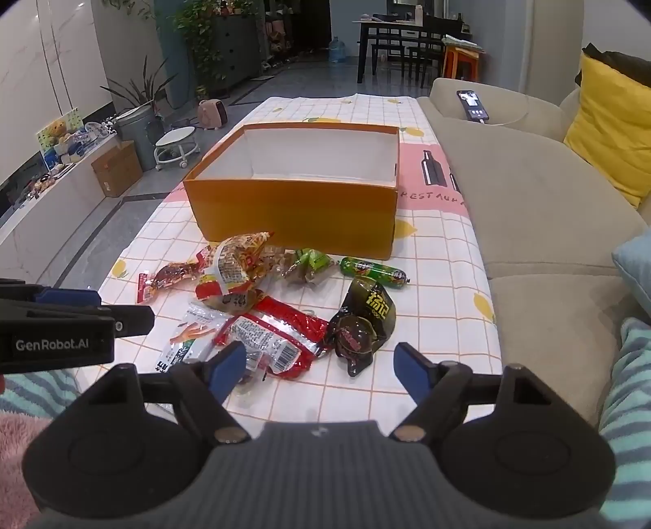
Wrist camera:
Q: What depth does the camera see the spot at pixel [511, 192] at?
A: The depth is 52.8 centimeters.
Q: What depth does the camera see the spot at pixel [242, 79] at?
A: The depth is 297.1 centimeters.
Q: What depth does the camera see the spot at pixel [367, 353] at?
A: The depth is 30.6 centimeters.
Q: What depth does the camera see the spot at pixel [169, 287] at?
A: The depth is 40.2 centimeters.
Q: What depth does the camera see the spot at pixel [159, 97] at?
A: The depth is 208.3 centimeters.
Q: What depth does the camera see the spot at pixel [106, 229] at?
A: The depth is 123.6 centimeters.
